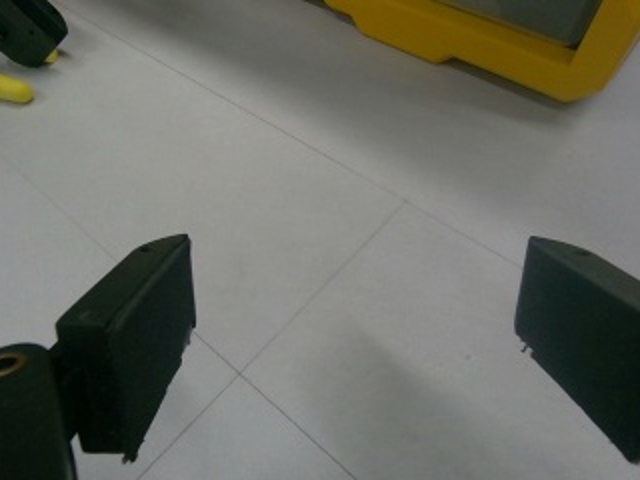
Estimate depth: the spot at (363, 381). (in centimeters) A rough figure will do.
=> about 13cm
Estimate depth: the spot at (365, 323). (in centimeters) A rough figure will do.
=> about 15cm
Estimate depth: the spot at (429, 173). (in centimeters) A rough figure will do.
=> about 19cm
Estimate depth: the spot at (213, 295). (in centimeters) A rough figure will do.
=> about 15cm
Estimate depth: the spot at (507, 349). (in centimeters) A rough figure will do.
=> about 14cm
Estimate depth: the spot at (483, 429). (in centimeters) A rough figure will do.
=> about 13cm
